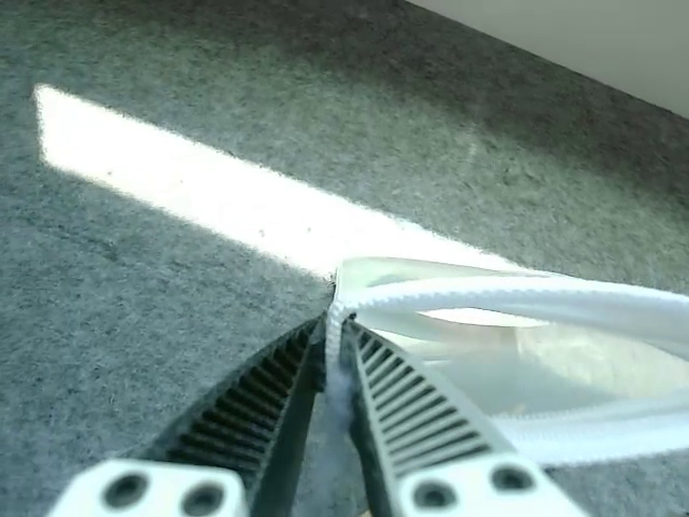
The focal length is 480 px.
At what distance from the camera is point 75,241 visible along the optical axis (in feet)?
0.88

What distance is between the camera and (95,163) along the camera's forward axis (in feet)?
0.94

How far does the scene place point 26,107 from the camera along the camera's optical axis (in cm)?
28.7

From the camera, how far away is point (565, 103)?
16.33 inches

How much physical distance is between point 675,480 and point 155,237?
36.4cm

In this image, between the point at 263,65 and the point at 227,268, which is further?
the point at 263,65

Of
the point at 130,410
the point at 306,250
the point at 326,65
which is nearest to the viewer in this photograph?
the point at 130,410

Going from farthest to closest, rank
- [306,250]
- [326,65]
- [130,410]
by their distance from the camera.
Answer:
[326,65] → [306,250] → [130,410]

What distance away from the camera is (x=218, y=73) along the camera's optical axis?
1.089 ft

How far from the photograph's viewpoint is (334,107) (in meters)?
0.35

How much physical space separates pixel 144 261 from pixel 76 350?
0.187ft

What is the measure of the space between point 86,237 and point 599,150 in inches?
15.23

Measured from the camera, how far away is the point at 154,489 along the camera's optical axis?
2.81 inches

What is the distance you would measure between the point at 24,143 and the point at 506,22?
1.194 feet

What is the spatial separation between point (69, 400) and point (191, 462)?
197 millimetres

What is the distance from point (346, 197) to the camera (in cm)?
32.4

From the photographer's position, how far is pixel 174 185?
0.29m

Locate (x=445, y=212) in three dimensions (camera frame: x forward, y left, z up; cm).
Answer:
(34.2, -7.1, 3.0)

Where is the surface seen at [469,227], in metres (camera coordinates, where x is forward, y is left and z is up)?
(0.343, -0.088, 0.020)

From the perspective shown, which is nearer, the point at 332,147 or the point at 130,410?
the point at 130,410

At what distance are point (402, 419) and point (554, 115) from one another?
0.38 metres

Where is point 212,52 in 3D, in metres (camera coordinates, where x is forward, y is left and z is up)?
(0.337, 0.091, 0.140)
